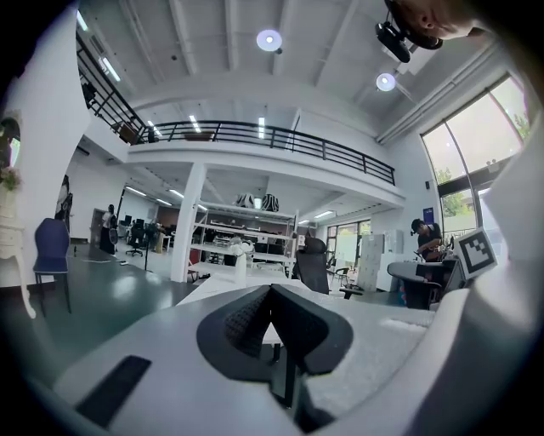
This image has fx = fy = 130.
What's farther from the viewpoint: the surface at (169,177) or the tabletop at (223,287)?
surface at (169,177)
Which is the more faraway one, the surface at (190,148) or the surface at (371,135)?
surface at (371,135)
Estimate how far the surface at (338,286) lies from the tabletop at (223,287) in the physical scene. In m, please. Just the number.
4.34
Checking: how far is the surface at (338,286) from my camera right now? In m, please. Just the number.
3.65
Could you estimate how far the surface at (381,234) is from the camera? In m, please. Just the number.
3.01
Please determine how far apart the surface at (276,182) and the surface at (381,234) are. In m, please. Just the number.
3.37
